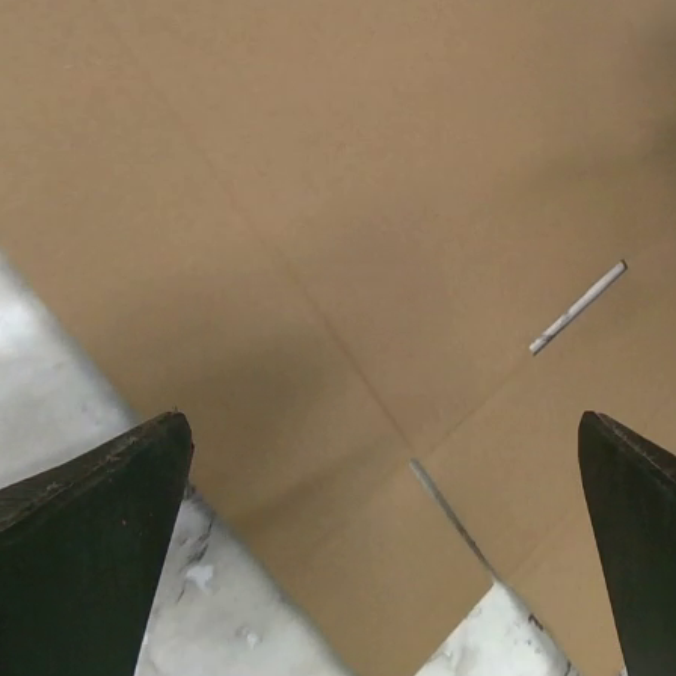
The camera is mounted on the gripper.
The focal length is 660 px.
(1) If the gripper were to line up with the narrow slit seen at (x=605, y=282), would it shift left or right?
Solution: Right.
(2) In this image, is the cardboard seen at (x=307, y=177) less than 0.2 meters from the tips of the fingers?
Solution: Yep.
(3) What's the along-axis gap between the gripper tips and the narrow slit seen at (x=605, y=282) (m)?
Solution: About 0.11 meters.
